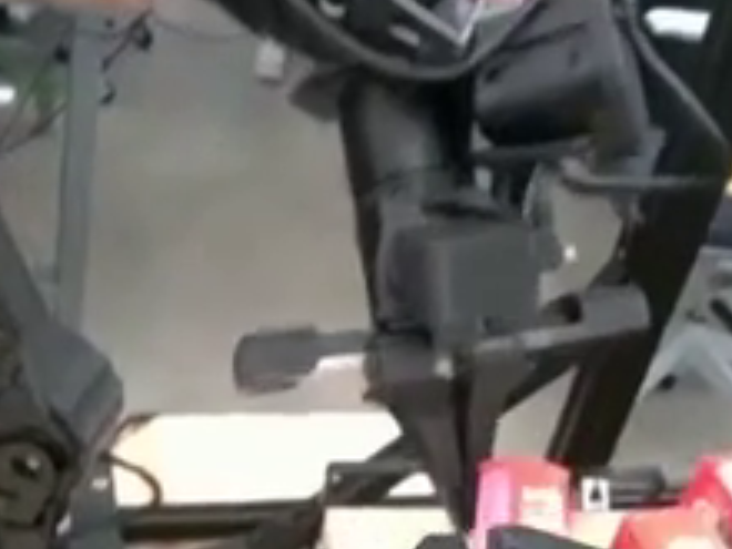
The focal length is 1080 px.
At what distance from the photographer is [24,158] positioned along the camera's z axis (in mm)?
2693

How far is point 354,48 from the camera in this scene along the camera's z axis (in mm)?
474

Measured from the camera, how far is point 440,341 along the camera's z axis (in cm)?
45.1

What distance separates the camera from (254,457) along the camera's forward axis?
32.76 inches

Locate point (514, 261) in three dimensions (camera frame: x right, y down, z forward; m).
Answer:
(0.062, -0.004, 0.456)

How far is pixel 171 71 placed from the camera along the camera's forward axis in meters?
3.75

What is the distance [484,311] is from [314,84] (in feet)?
0.43

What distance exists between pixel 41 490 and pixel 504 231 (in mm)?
324

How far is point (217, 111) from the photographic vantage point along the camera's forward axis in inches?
138.96

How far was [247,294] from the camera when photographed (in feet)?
8.60

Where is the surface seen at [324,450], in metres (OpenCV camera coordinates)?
(-0.033, 0.143, 0.858)

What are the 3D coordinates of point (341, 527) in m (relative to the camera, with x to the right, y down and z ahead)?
(-0.014, 0.140, 0.583)

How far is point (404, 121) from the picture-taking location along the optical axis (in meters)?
0.48

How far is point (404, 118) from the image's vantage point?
0.48m
